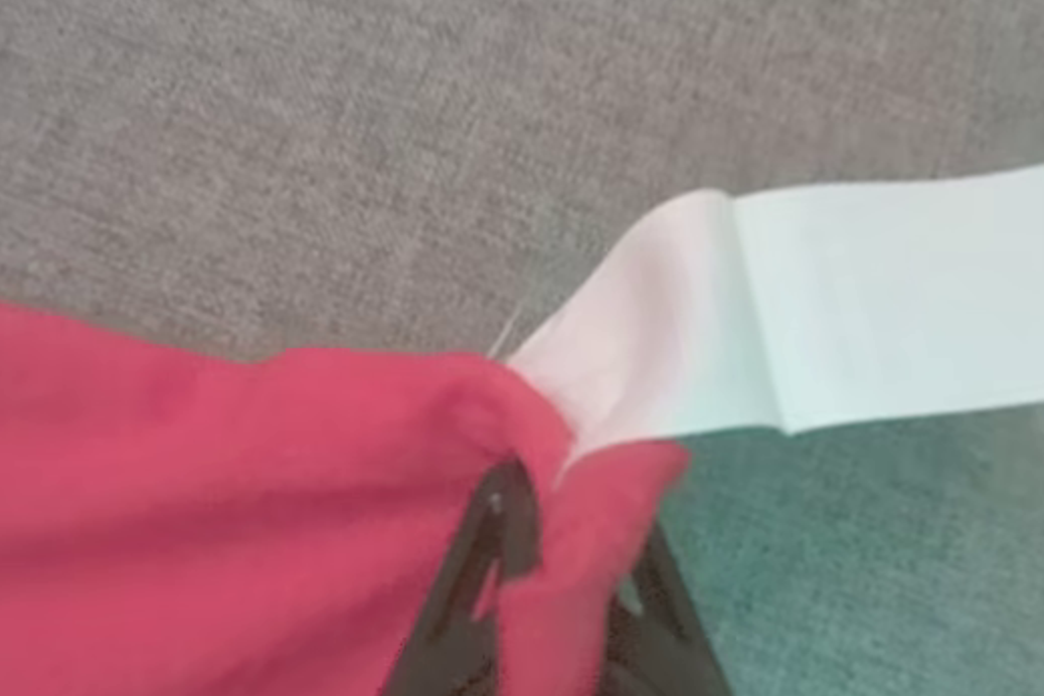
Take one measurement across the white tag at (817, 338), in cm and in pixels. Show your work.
True size ~ 2.5 cm
Opposite edges: (800, 188), (828, 425)
Size in pixels = sqrt((828 - 800)**2 + (425 - 188)**2) = 239 px
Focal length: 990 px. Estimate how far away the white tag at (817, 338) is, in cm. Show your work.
Depth = focal length * true size / size in pixels = 990 * 2.5 / 239 = 10.4 cm
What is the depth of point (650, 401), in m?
0.094
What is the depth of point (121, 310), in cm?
11.7
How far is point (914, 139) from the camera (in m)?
0.127
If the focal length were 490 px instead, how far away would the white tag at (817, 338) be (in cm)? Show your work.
Depth = focal length * true size / size in pixels = 490 * 2.5 / 239 = 5.1 cm
